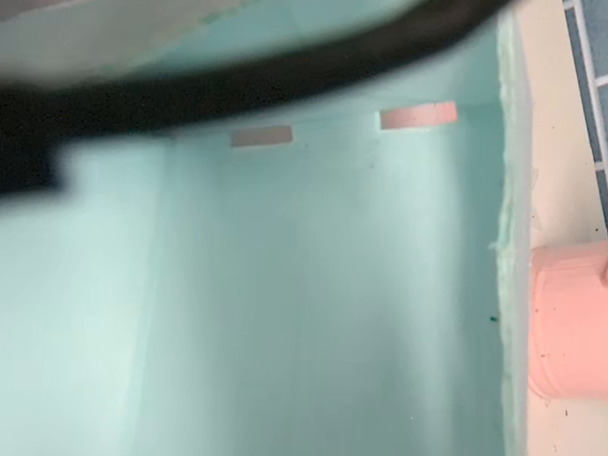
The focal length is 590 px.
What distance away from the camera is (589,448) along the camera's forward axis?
0.388 m

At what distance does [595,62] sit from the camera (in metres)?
0.445

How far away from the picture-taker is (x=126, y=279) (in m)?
0.182

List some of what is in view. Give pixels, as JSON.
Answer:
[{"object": "paper box", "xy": [197, 416]}]

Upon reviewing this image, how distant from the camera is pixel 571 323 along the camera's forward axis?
31.0cm
